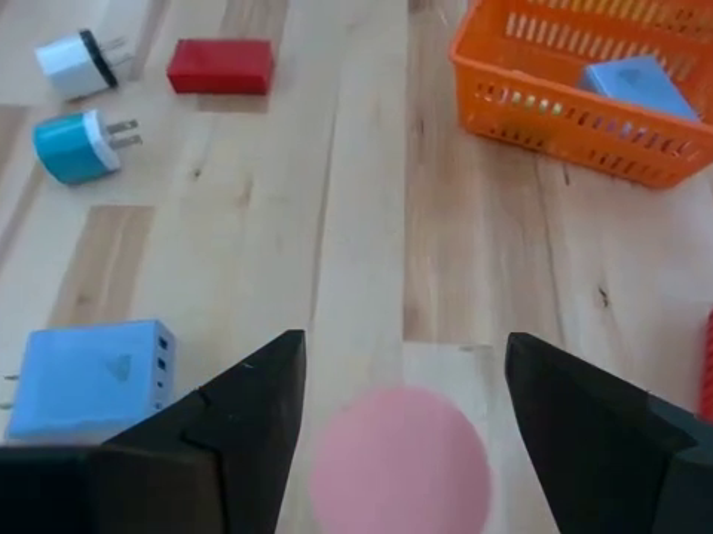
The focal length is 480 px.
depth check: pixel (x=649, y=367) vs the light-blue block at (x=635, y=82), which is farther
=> The light-blue block at (x=635, y=82) is further.
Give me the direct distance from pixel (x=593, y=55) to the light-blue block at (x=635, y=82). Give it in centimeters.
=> About 5.6 centimeters apart.
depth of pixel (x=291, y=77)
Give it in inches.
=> Estimated at 12.7 inches.
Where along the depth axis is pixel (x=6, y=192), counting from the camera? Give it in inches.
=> Roughly 11.0 inches.
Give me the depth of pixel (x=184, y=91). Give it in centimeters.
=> Somewhere near 31.4 centimeters.
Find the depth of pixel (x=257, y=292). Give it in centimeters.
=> It's roughly 24.7 centimeters from the lens.
